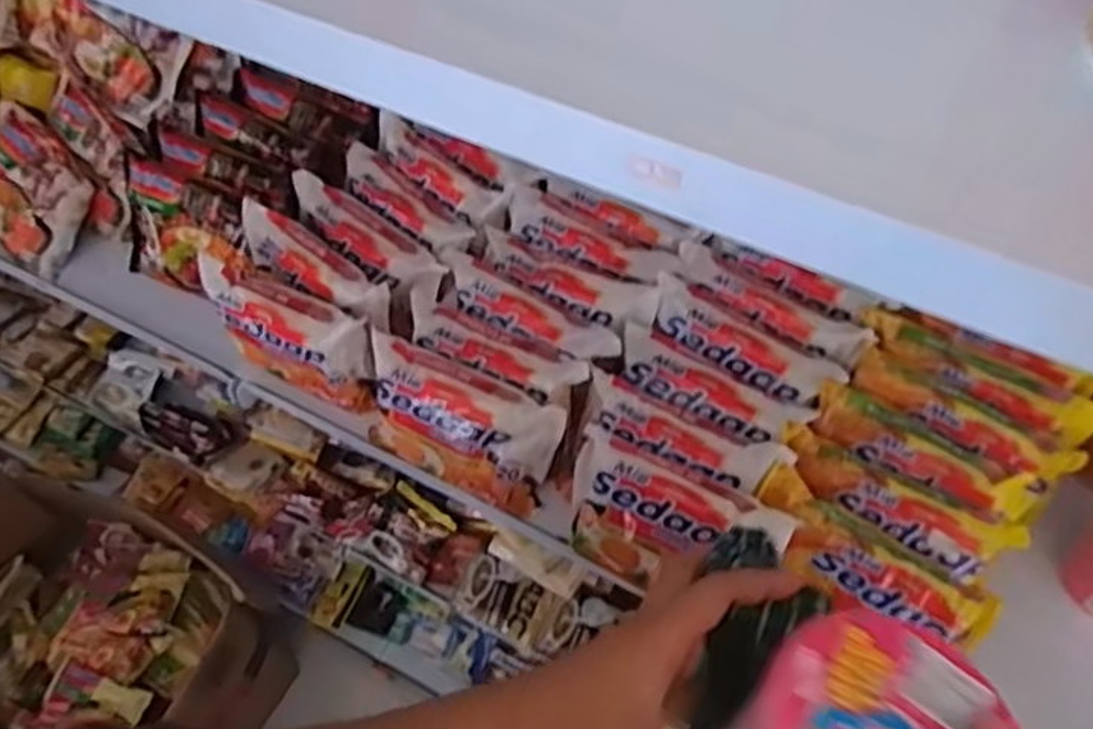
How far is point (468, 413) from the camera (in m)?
0.595
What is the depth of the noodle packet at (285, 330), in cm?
66.0
